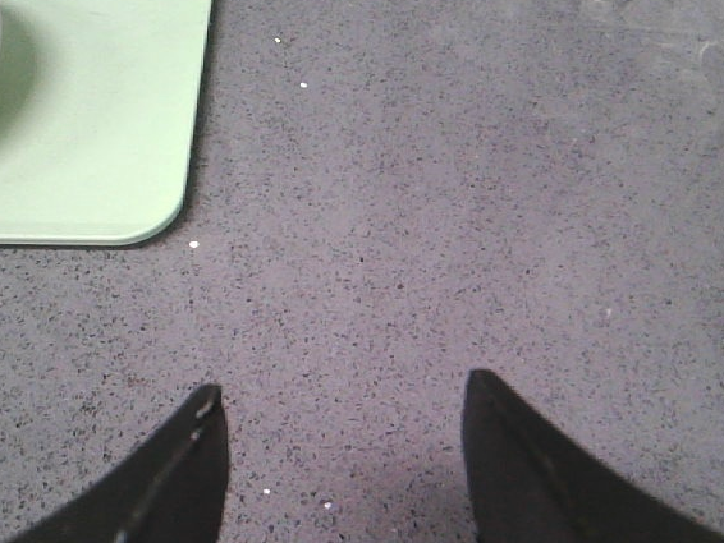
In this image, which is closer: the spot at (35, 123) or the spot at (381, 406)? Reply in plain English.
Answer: Between the spot at (35, 123) and the spot at (381, 406), the one more in the foreground is the spot at (381, 406).
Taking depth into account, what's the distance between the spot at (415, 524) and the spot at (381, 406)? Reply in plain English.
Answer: The spot at (415, 524) and the spot at (381, 406) are 5.4 centimetres apart.
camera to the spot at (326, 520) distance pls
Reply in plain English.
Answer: The z-distance from the camera to the spot at (326, 520) is 28.2 centimetres.
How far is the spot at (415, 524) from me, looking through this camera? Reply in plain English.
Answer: From the viewpoint of this photo, the spot at (415, 524) is 28.4 centimetres away.
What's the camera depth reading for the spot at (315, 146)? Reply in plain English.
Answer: Looking through the camera, the spot at (315, 146) is about 39.5 centimetres away.
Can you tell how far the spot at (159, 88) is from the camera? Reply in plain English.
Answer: Along the camera's viewing axis, the spot at (159, 88) is 40.6 centimetres out.
